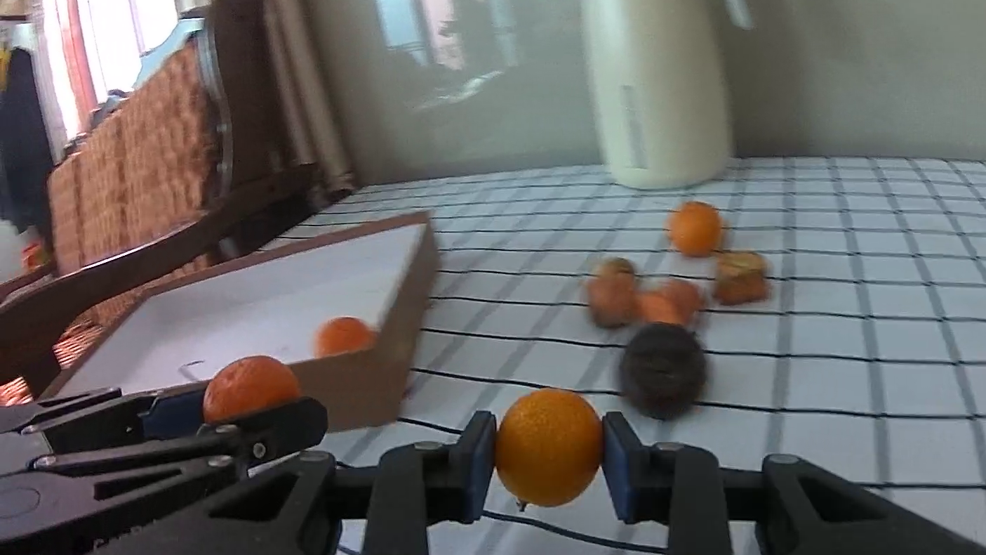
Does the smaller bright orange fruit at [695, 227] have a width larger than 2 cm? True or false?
True.

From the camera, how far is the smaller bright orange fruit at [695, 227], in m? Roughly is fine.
0.34 m.

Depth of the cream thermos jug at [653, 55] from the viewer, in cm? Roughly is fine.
42 cm.

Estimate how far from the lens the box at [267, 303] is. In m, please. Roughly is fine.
0.43 m.

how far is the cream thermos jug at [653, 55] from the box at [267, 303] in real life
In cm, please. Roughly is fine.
41 cm.

